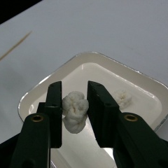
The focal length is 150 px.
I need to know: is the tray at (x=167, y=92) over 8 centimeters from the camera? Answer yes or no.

yes

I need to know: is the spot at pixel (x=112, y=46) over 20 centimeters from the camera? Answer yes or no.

yes

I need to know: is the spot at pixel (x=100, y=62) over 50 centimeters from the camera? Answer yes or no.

no

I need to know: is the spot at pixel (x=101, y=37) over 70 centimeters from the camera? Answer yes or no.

no

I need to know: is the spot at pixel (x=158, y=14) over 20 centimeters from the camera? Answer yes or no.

yes

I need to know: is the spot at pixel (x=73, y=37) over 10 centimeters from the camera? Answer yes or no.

yes

